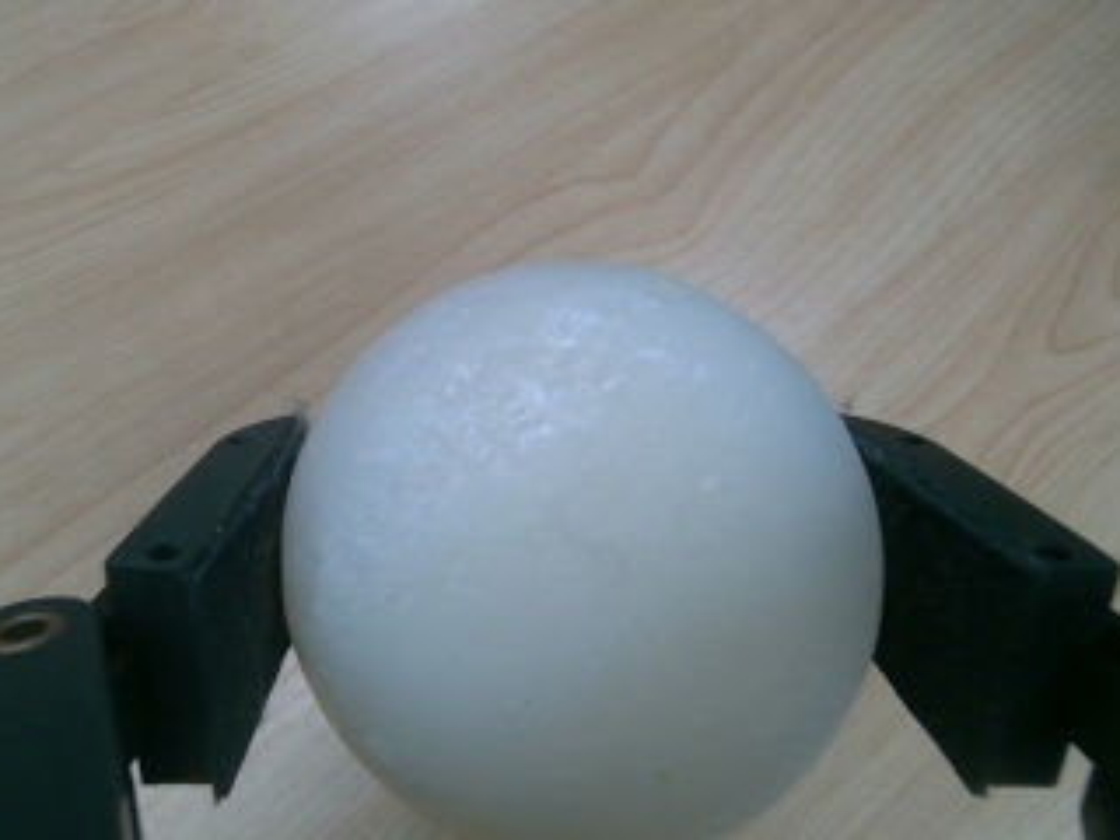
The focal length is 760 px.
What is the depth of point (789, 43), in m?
0.25
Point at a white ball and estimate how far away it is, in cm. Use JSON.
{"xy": [582, 537], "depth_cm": 7.2}
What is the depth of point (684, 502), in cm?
7.3
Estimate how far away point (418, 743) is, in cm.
7.3
